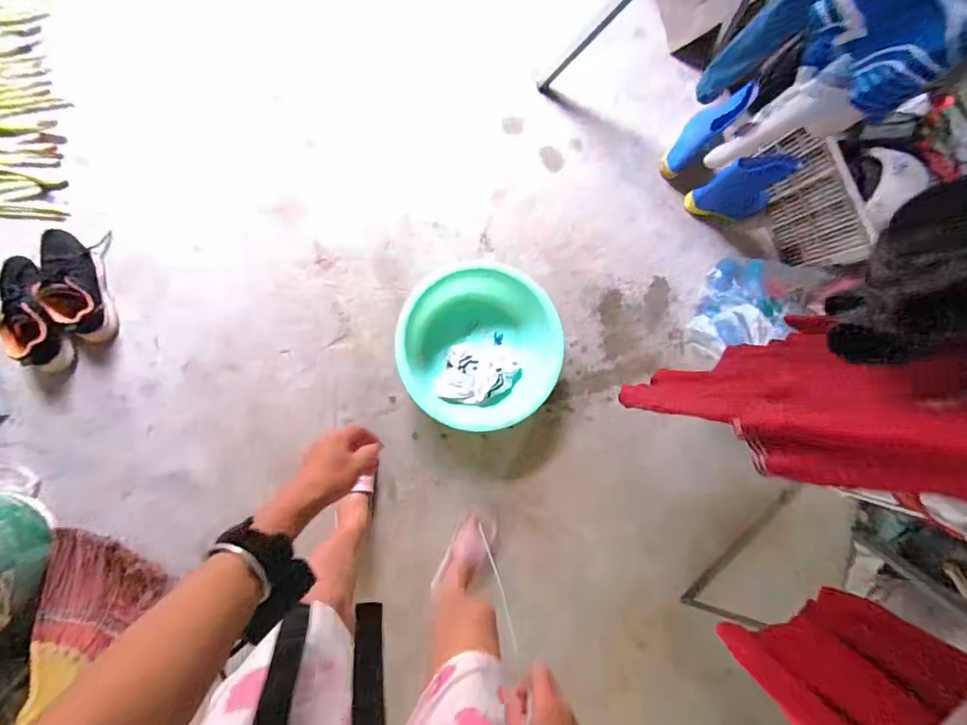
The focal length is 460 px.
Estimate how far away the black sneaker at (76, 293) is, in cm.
99.4
